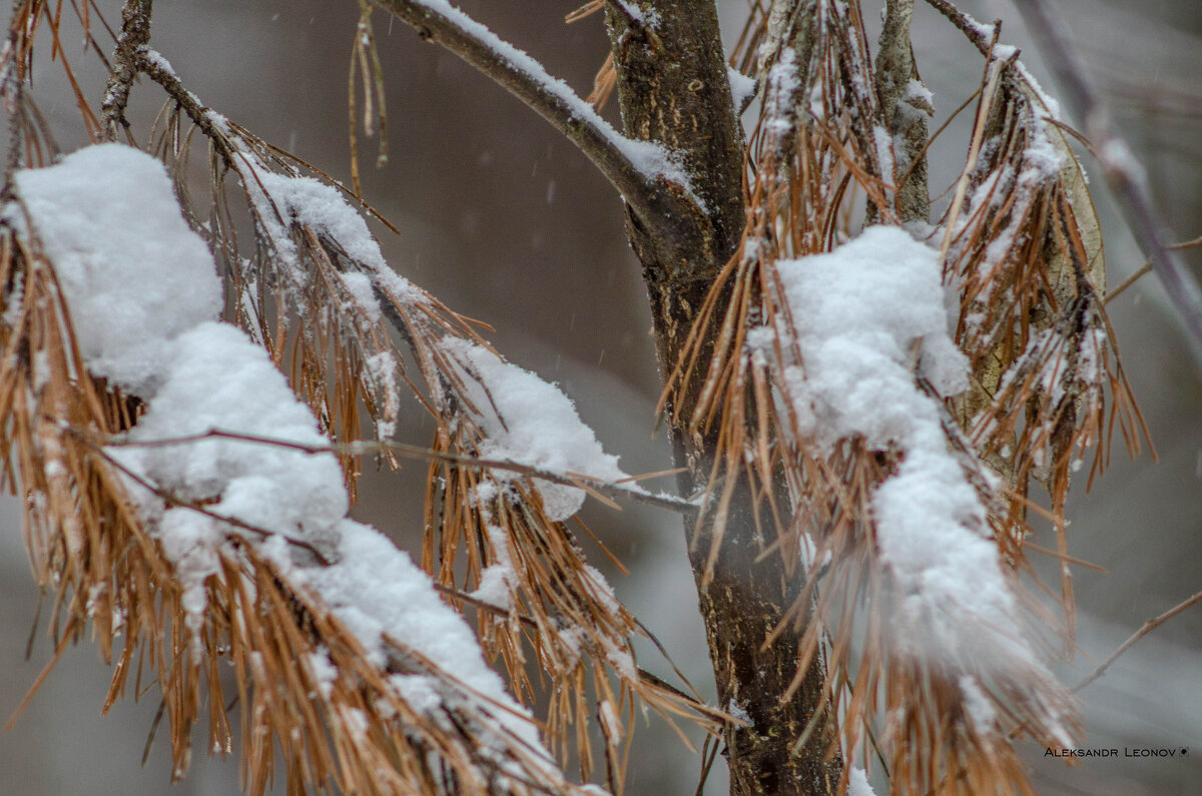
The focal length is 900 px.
The clump of snow at column 228, row 389 appears at a camera distance of 390 mm.
In camera coordinates, the spot at column 449, row 664 has a depth of 382 mm.
The spot at column 648, row 24 has a depth from the camera of 543 mm.
The spot at column 648, row 24 and the clump of snow at column 228, row 389 are 329 mm apart.
The distance between the camera and the spot at column 1073, row 77 comes out to 264 mm.
Seen from the camera, the spot at column 443, row 639 lies at a depth of 386 mm.
